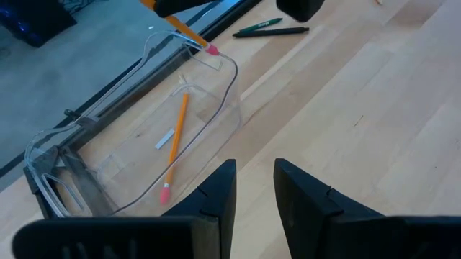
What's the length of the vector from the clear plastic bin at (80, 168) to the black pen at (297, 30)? 0.452 meters.
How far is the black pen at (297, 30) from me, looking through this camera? 0.439 meters.
